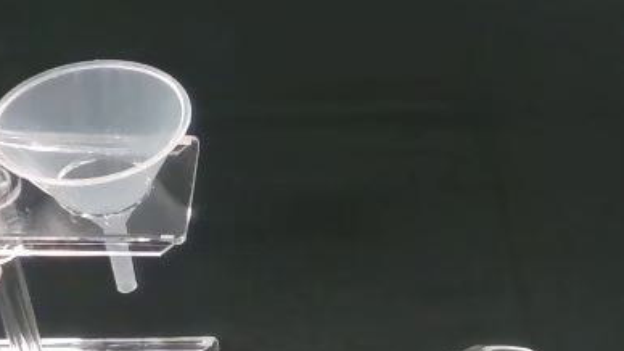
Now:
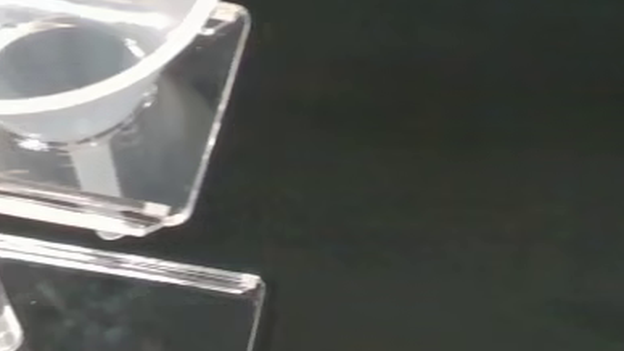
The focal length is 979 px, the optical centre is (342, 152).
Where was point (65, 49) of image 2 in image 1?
[100, 168]
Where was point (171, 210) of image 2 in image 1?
[175, 237]
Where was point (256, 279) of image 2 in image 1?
[213, 339]
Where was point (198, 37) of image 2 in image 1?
[172, 156]
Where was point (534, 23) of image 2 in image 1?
[378, 153]
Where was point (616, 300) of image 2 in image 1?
[455, 316]
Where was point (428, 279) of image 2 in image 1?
[330, 322]
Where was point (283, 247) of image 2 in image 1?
[228, 317]
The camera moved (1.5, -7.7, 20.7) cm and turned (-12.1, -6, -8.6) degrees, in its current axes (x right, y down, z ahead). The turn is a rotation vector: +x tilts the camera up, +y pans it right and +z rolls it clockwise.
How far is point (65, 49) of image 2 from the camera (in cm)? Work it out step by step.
Match in image 1: (100, 168)
Lens distortion: small
Without the rotation = (100, 168) rotated by (12.1, 6, 8.6) degrees = (218, -68)
Parallax in x = 218 − 65 = 153 px
Pixels from centre = 218 − 342 = -124 px
Depth = (focal length × move right − pixels from centre × move ahead) ÷ parallax = (979 × 1.5 − (-124) × 20.7) ÷ 153 = (1468.5 − (-2566.8)) ÷ 153 = 4035.3 ÷ 153 = 26.4 cm
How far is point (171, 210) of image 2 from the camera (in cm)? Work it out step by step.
Match in image 1: (175, 237)
Lens distortion: small
Without the rotation = (175, 237) rotated by (12.1, 6, 8.6) degrees = (283, 12)
Parallax in y = 12 − 210 = -198 px
Pixels from centre = 12 − 152 = -140 px
Depth = (focal length × move down − pixels from centre × move ahead) ÷ parallax = (979 × (-7.7) − (-140) × 20.7) ÷ (-198) = (-7538.3 − (-2898)) ÷ (-198) = -4640.3 ÷ (-198) = 23.4 cm
